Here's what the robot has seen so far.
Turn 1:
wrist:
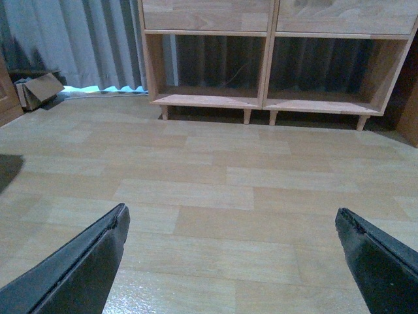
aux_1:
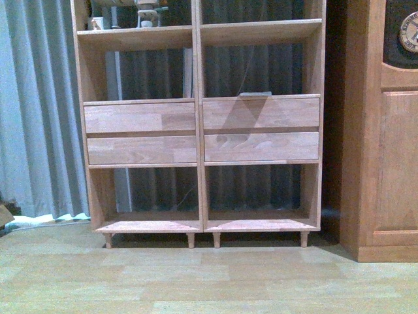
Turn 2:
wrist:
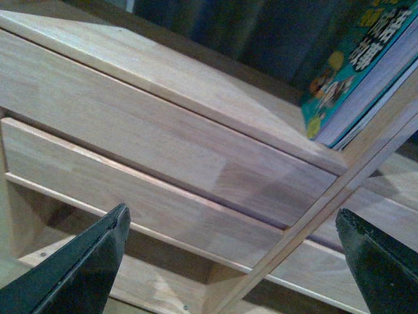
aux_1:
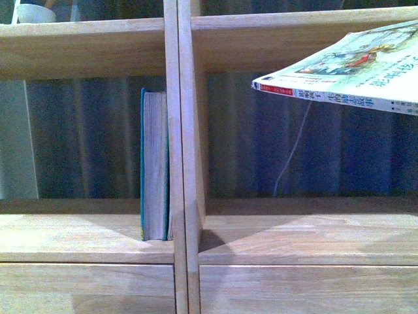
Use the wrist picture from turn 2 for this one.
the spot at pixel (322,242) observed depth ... 49.2 cm
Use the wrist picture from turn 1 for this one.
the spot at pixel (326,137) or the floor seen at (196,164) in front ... the floor seen at (196,164)
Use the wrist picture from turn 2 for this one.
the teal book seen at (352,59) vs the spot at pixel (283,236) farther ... the spot at pixel (283,236)
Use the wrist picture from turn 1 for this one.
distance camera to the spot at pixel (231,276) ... 64.0 cm
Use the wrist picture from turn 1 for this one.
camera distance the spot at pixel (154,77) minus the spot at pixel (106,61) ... -33.0 cm
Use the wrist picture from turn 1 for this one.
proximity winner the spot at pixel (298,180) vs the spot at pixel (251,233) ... the spot at pixel (251,233)
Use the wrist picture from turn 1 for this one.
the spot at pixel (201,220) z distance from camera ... 79.8 cm
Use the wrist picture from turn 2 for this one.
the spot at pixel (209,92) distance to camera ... 41.1 cm
